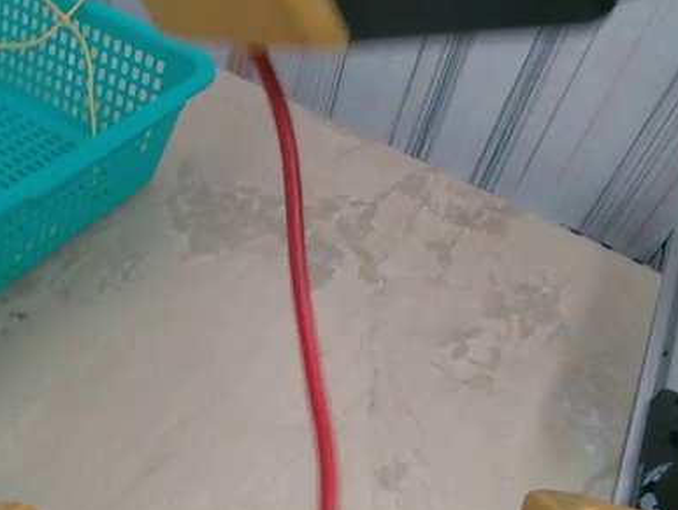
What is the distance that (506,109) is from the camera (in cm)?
67.2

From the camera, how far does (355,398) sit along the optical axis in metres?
0.441

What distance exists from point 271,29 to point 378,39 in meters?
0.015

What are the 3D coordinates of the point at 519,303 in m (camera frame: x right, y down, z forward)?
(0.138, 0.038, 0.545)

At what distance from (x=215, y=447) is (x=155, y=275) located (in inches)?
5.60

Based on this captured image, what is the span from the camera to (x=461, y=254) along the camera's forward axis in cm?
57.2

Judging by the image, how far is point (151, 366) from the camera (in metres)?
0.419

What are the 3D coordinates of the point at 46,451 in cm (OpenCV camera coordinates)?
(-16.2, 10.9, 36.1)

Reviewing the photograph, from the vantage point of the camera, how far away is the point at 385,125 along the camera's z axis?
2.417 ft

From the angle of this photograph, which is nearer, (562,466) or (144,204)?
(562,466)

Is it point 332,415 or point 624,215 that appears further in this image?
point 624,215

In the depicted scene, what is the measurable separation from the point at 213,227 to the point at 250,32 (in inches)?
17.08

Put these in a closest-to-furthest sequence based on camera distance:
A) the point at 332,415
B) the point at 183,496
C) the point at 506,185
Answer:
the point at 183,496, the point at 332,415, the point at 506,185

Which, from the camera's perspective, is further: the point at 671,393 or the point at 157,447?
the point at 671,393

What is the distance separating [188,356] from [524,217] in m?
0.342

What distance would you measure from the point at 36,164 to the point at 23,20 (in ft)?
0.415

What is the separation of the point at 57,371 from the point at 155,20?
0.336 m

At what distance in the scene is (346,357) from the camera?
46.3 centimetres

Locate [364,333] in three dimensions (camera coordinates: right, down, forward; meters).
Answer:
(0.017, 0.055, 0.483)

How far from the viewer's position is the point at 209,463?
0.382 metres

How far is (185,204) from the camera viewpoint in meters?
0.537

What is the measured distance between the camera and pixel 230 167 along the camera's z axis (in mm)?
585

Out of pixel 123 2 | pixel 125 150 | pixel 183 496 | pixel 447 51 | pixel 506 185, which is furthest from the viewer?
pixel 123 2
